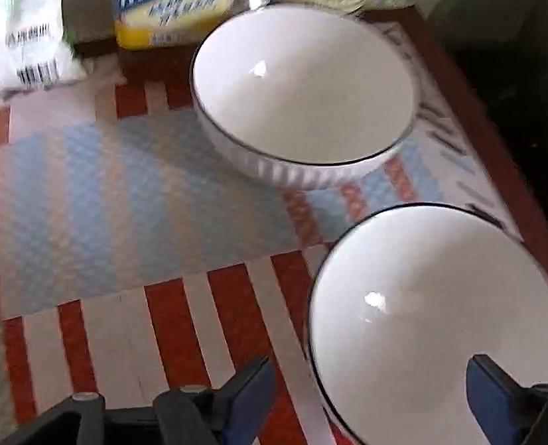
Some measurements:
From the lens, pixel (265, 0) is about 309mm away.
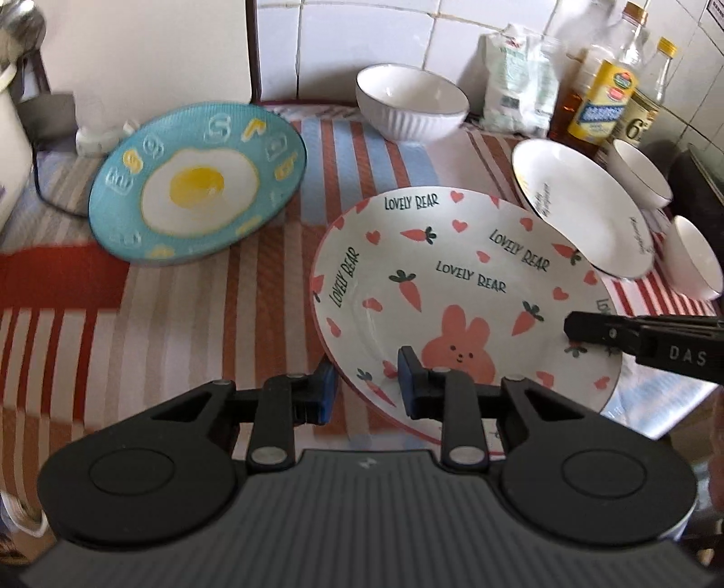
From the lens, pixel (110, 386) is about 182mm away.
